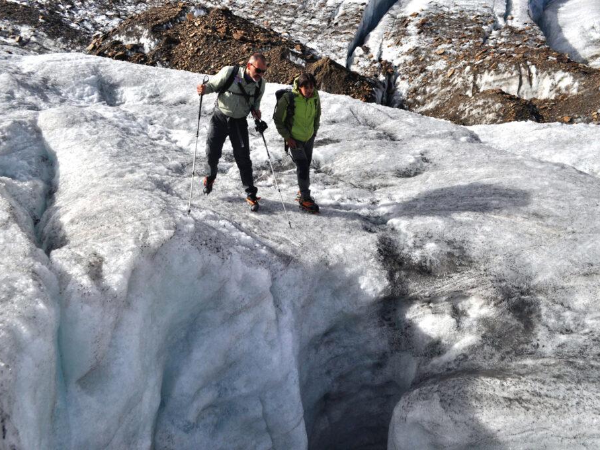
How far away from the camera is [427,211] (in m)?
8.37

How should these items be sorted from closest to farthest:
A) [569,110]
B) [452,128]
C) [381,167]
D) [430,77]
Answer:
[381,167], [452,128], [569,110], [430,77]

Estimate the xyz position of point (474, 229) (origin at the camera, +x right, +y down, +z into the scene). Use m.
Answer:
(2.76, 0.08, 7.76)

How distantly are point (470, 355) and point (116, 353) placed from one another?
452 cm

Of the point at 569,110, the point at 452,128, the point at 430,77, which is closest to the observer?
the point at 452,128

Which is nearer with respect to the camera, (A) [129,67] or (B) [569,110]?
(A) [129,67]

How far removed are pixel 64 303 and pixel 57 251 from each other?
2.90 feet

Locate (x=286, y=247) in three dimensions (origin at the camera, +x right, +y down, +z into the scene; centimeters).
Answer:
(-19, 33, 706)

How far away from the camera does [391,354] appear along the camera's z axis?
7.43 metres

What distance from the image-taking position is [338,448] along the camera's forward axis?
853 cm

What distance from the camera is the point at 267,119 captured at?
476 inches

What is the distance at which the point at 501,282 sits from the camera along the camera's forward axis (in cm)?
701

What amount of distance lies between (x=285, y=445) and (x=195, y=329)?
211cm

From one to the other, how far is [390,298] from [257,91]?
3.70 m

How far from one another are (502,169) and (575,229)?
2.29m

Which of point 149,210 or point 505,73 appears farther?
point 505,73

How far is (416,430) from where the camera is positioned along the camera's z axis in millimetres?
6202

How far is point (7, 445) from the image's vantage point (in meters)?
3.82

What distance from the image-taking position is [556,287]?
6.81 metres

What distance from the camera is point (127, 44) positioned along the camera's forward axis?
2188cm

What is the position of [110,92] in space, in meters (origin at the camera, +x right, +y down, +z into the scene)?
(-4.81, -3.36, 12.48)

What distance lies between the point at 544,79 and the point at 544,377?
17.1 metres
